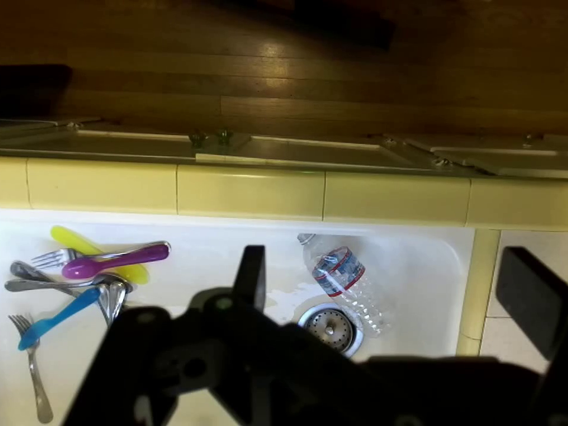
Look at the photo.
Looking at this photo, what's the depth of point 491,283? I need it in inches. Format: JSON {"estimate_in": 24.6}
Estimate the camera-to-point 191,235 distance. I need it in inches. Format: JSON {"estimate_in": 26.1}
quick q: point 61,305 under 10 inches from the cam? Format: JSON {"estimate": false}
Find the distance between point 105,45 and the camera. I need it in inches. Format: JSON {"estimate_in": 52.0}
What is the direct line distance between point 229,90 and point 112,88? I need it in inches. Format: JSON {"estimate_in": 14.0}
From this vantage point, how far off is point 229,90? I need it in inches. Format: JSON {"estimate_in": 52.5}
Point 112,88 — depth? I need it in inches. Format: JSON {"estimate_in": 53.1}
